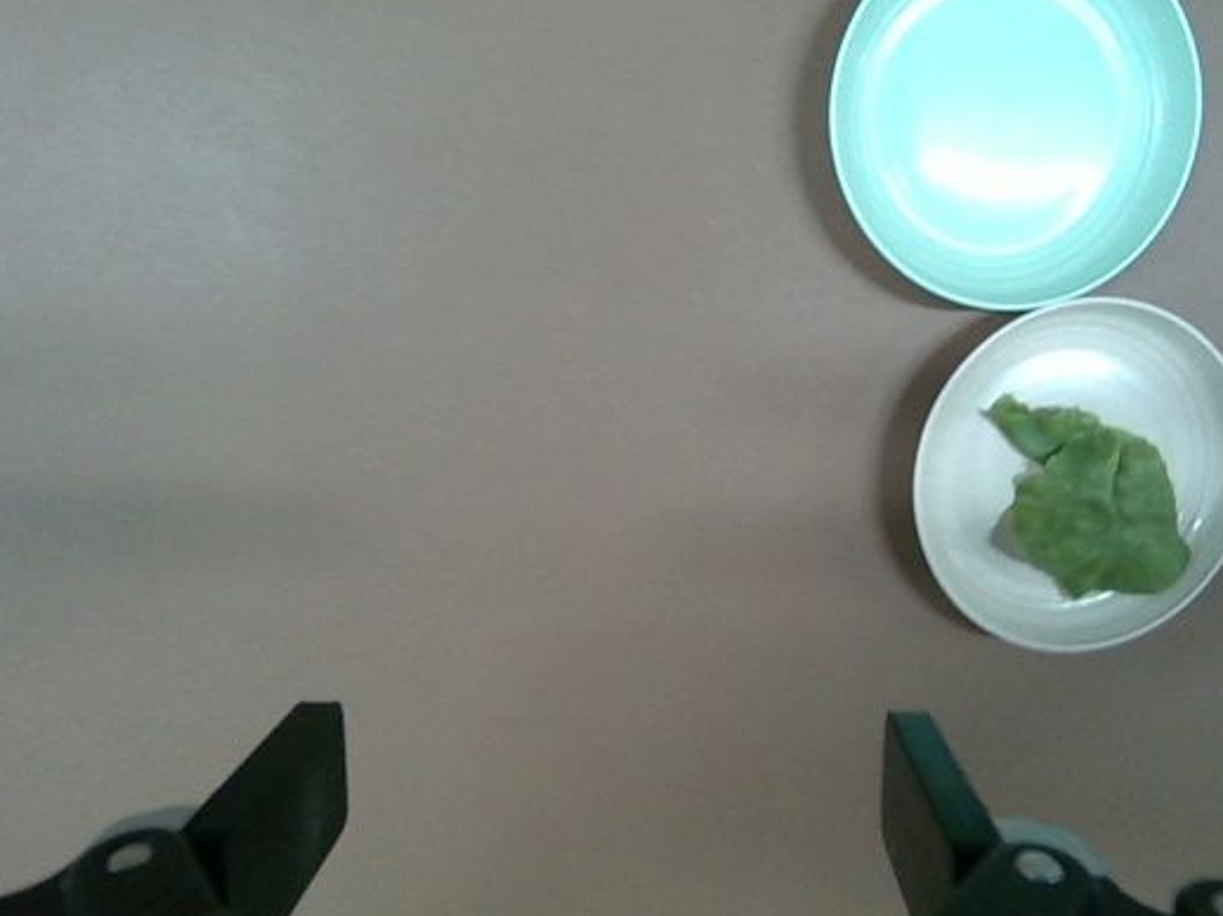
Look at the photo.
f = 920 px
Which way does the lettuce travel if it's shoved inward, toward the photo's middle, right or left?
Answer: Left
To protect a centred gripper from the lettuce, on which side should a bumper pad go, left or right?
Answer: Right
